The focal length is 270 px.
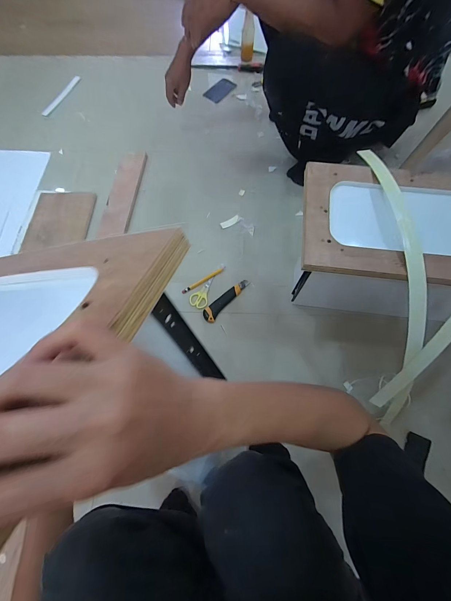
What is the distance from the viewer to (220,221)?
85.7 centimetres

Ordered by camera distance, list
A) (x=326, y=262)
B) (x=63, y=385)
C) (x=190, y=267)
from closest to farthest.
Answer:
(x=63, y=385), (x=326, y=262), (x=190, y=267)

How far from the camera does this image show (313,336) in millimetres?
719

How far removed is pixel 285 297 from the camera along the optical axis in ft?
2.465

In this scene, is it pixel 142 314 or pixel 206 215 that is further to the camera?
pixel 206 215

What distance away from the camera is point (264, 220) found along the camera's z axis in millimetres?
850

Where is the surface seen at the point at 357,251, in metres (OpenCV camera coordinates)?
(0.240, -0.089, 0.484)

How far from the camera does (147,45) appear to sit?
1.235 meters

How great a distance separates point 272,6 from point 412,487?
82.0cm

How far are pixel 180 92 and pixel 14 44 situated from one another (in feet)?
3.323

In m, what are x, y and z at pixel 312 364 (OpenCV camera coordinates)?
(0.227, 0.168, 0.700)

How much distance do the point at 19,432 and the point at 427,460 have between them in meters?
0.830

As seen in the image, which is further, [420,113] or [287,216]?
[420,113]

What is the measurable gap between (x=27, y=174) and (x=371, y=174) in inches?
42.22

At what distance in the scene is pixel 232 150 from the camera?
95.5 centimetres

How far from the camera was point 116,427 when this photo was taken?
0.123 m

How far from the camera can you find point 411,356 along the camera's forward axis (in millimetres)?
501

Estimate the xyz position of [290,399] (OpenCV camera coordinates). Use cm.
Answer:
(6.1, 9.2, 24.8)

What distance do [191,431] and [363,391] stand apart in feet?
2.048

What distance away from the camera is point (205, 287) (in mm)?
776

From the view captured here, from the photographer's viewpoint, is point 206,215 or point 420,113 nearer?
point 206,215

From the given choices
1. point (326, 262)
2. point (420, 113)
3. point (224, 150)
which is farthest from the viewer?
point (420, 113)

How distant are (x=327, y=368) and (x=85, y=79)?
54.69 inches
